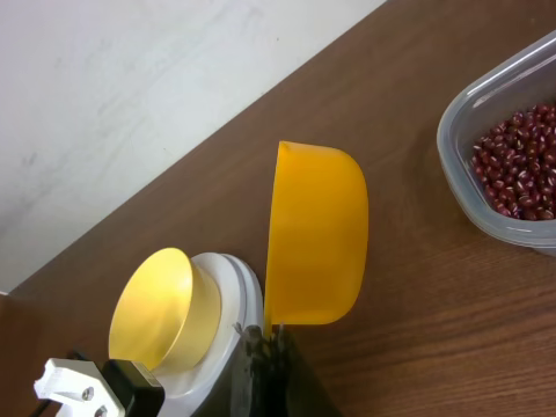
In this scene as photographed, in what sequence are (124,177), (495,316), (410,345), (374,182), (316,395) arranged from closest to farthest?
(316,395), (495,316), (410,345), (374,182), (124,177)

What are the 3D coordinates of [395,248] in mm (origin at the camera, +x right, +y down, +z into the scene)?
(94, 32, 301)

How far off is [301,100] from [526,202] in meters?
0.333

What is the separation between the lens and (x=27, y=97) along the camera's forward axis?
0.541m

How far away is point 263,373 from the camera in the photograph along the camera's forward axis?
71 mm

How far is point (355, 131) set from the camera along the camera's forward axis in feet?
1.305

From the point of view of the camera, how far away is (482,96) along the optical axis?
231 mm

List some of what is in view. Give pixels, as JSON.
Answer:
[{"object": "yellow scoop", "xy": [314, 233]}, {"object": "clear rectangular tub", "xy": [461, 174]}]

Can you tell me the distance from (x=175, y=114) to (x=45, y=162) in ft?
0.841

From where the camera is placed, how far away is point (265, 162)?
0.479 metres

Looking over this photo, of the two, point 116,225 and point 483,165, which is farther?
point 116,225

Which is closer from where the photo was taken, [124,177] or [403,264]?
[403,264]

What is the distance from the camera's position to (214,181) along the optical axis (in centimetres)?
54.1

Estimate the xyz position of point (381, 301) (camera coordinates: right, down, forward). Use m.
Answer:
(0.079, 0.071, 0.287)

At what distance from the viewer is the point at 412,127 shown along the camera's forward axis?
1.145 feet

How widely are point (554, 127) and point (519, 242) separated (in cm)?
8.8

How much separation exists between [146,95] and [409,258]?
449 mm

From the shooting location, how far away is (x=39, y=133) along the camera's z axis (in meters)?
0.592
